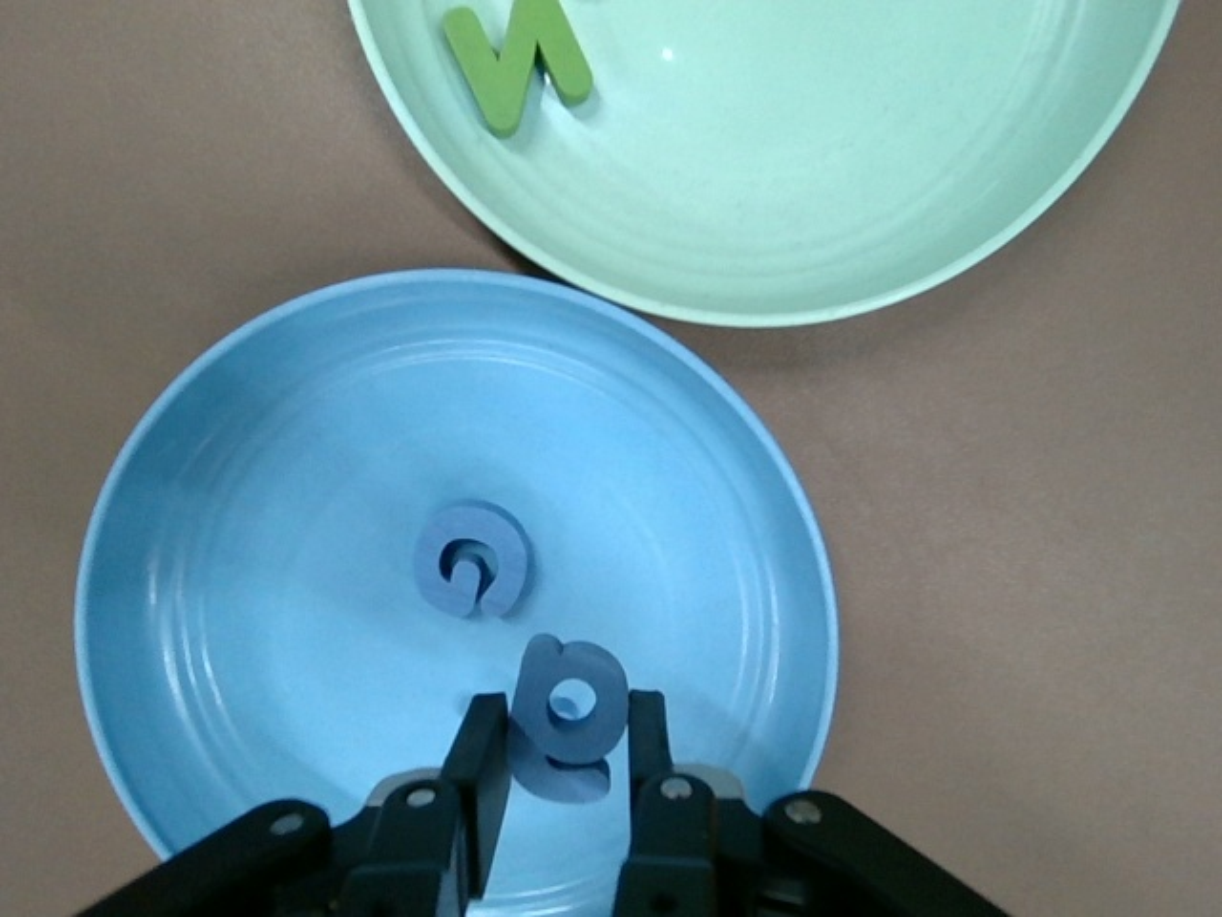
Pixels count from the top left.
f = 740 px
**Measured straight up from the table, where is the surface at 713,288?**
Its height is 21 millimetres.

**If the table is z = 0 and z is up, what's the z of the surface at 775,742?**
It's 18 millimetres up.

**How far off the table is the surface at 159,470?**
Its height is 22 millimetres.

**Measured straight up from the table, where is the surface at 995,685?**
Its height is 0 millimetres.

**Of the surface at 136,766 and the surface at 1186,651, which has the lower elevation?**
It's the surface at 1186,651.

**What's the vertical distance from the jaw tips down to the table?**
The tips are 55 millimetres up.

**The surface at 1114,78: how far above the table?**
Its height is 25 millimetres.

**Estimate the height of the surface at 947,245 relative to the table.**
Its height is 23 millimetres.

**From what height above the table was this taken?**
The camera is at 210 millimetres.

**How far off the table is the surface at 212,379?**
Its height is 26 millimetres.

